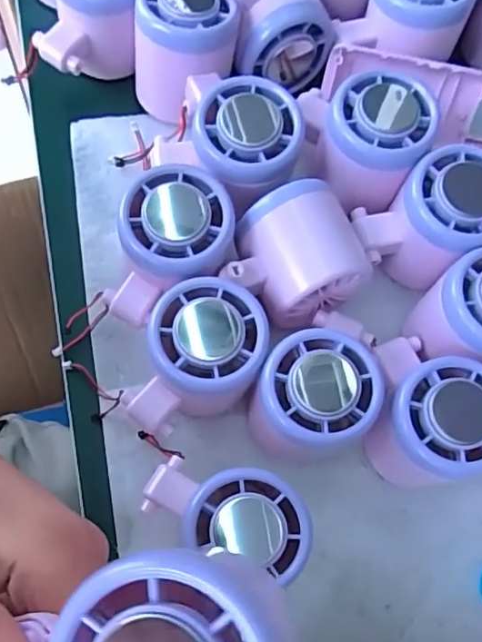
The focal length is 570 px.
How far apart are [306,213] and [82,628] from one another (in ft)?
0.725

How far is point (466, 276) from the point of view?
29.5 cm

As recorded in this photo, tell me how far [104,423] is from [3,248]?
0.236 m

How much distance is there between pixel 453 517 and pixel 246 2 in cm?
29.7

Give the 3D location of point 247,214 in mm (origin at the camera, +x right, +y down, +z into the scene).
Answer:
(1, -47, 303)

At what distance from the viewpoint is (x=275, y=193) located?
30.0 centimetres

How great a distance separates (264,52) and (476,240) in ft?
0.528

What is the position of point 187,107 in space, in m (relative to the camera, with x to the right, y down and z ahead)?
(-0.031, -0.108, 0.340)

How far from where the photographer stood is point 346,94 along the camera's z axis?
1.087 feet

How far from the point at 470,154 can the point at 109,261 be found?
0.192m

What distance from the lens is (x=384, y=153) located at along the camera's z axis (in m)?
0.315

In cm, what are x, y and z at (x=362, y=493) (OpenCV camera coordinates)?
(6.3, 9.4, 29.4)

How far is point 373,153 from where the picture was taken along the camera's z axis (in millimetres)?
316

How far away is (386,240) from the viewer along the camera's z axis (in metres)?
0.320

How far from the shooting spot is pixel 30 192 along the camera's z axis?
457mm

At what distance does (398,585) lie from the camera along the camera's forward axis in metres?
0.276

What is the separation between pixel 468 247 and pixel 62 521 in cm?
23.1

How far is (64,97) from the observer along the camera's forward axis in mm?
391
